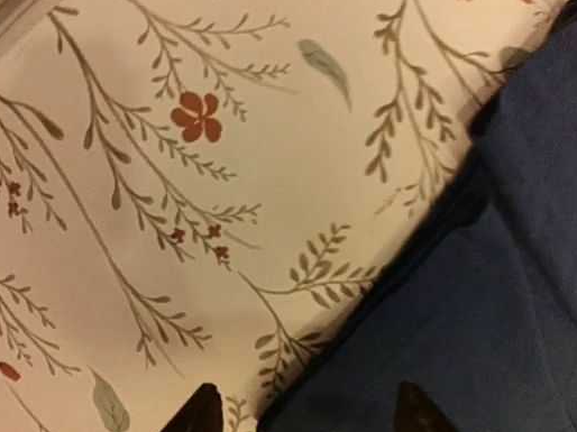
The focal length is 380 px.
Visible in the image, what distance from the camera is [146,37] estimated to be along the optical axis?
0.09 m

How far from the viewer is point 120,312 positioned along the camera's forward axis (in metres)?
0.10

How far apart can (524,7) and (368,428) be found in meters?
0.18

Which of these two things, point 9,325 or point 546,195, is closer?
point 9,325

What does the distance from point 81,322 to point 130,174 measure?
4.6cm

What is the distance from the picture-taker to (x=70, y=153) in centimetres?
9.0

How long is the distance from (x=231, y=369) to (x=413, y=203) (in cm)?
7.9

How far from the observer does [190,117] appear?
0.10 meters

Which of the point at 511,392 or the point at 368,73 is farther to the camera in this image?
the point at 511,392

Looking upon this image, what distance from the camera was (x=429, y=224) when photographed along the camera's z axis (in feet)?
0.40

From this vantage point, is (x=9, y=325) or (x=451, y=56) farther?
(x=451, y=56)

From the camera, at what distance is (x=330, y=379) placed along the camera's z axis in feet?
0.40

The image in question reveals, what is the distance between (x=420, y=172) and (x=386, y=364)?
0.225ft

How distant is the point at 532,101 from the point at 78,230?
0.16 meters

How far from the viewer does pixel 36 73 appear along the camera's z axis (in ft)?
0.27

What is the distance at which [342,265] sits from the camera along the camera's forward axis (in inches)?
4.62

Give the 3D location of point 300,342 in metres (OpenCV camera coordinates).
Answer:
(0.004, 0.041, 0.119)

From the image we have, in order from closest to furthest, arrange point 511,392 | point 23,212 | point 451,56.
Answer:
point 23,212 < point 451,56 < point 511,392

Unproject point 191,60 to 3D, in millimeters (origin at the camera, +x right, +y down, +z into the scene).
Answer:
(-26, -41, 94)

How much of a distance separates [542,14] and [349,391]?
0.17 meters

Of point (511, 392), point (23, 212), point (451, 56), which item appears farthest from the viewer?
point (511, 392)

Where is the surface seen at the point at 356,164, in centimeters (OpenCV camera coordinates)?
(2.0, -1.5, 11.2)

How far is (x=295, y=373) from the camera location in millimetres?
121
